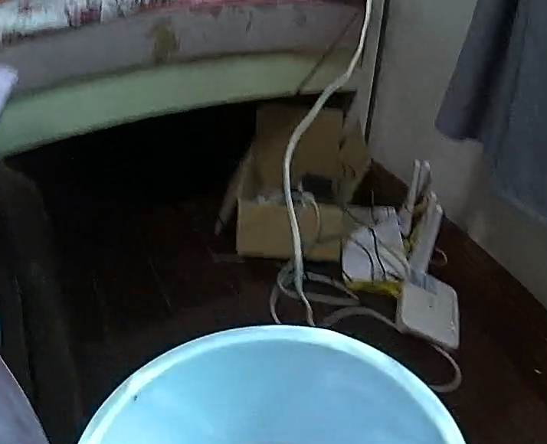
Q1. Pixel [116, 422] is it farther from camera than pixel [532, 320]?
Options: No | Yes
A1. No

Q2. From the camera, how far is pixel [122, 432]?
Options: 90 millimetres | 145 millimetres
A2. 90 millimetres

Q3. From where the camera stands, is pixel [50, 174] or pixel [45, 105] closer?
Options: pixel [45, 105] | pixel [50, 174]
A3. pixel [45, 105]

Q4. Give the 3D distance separating pixel [532, 320] and pixel [407, 310].
Options: 33 millimetres | 123 millimetres | 239 millimetres | 64 millimetres
A4. 239 millimetres

Q5. How far does pixel [407, 310] lie from the point of view of this shot?
Options: 90 millimetres | 739 millimetres | 367 millimetres | 182 millimetres
A5. 739 millimetres

Q6. What is the direct line distance between pixel [116, 422] and pixel [45, 105]?
Options: 794 millimetres | 1717 millimetres
A6. 794 millimetres

Q7. If you measured straight from pixel [50, 174] to pixel [398, 275] with a ruler, what would you get?
Options: 772 millimetres | 1601 millimetres | 6890 millimetres | 3321 millimetres
A7. 772 millimetres

Q8. Depth of pixel [398, 275] from the viewer?
Options: 4767 millimetres | 2657 millimetres | 1481 millimetres | 826 millimetres
A8. 826 millimetres

